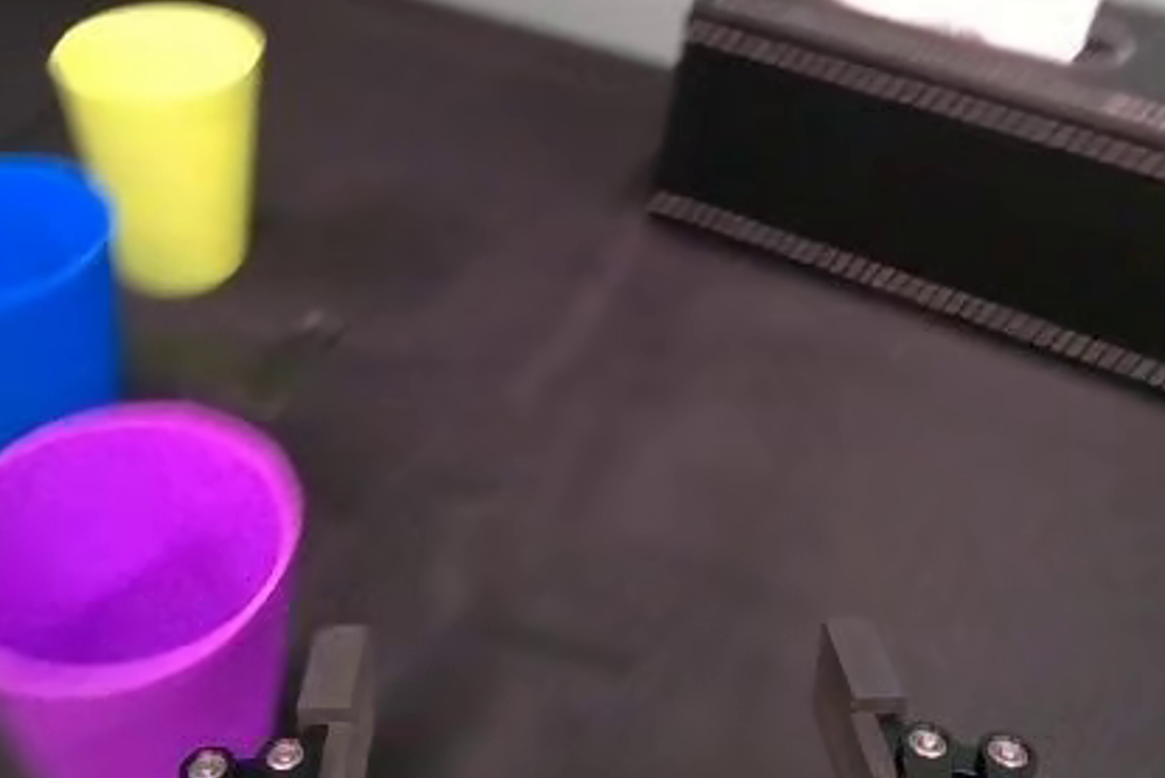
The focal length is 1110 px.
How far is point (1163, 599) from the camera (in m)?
0.315
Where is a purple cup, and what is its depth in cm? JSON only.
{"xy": [105, 568], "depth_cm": 24.0}
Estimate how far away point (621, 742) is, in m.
0.265
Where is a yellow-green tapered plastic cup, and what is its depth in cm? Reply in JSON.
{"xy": [172, 68], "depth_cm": 38.4}
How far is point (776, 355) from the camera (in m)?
0.390
